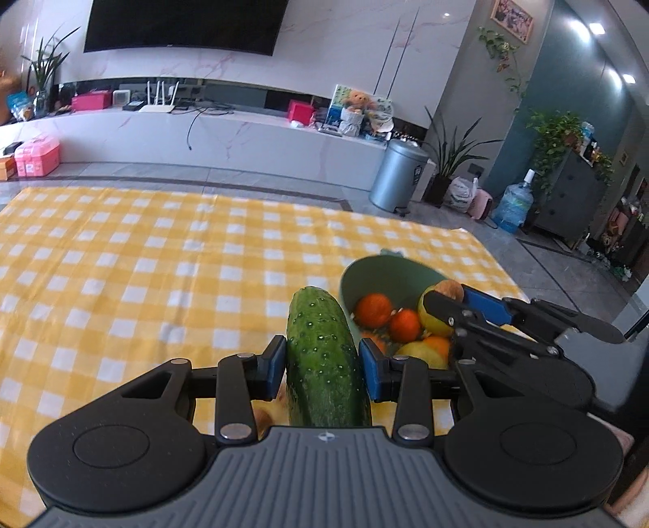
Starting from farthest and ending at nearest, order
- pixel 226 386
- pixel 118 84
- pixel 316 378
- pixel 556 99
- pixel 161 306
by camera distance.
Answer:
1. pixel 556 99
2. pixel 118 84
3. pixel 161 306
4. pixel 316 378
5. pixel 226 386

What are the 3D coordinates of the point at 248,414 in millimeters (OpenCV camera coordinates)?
(-19, 36, 68)

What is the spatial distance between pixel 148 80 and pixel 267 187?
1096 mm

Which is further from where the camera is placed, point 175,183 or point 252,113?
point 252,113

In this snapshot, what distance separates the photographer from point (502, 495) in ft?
0.120

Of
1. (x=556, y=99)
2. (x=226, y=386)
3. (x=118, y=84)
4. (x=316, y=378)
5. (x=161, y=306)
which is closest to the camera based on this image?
(x=226, y=386)

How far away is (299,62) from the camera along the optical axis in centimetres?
153.0

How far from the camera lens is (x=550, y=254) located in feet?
7.583

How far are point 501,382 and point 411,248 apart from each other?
1.805 feet

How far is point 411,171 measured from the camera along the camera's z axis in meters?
1.621

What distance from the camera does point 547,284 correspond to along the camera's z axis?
1.742 metres

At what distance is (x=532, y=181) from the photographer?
7.267ft

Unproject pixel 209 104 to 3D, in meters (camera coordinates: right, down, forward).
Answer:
(-0.718, -1.031, 1.567)

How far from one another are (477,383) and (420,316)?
307mm

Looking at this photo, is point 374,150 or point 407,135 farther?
point 407,135

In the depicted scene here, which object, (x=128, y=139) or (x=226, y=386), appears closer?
(x=226, y=386)

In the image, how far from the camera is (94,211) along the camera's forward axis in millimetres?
419

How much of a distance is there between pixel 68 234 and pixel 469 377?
551 mm

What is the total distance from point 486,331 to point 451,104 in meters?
2.303

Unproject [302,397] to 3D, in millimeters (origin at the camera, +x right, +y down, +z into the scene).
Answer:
(-9, 49, 111)

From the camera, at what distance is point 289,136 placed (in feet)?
5.252

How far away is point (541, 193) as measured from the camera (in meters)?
2.224

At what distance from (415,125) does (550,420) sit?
2266 millimetres
